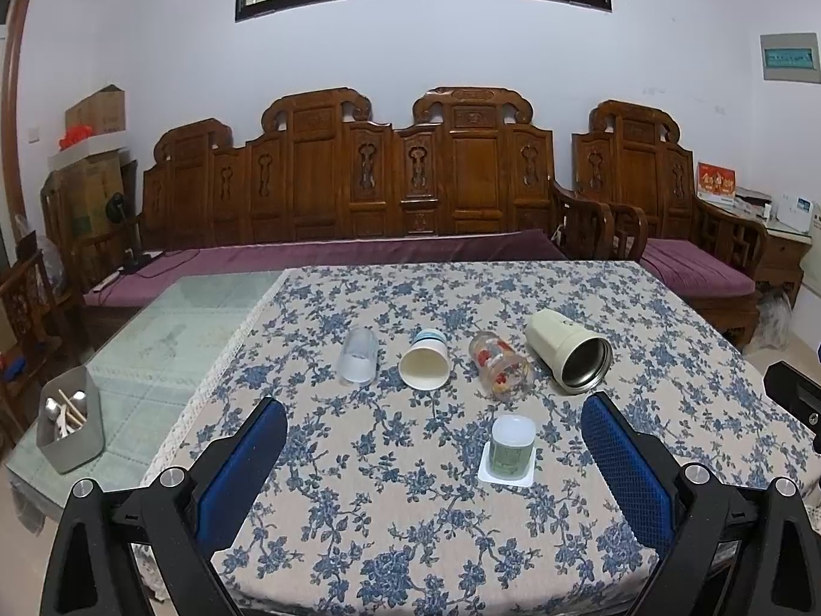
- If the image were rotated 180 degrees in its own plane, which side of the cream steel tumbler would the frosted plastic cup @ column 360, row 356 be on, right or left?
- Right
- Once the image is turned upside down by a half-turn rotation, is the cream steel tumbler on the right or left of the white paper cup @ column 425, row 361?
- Left
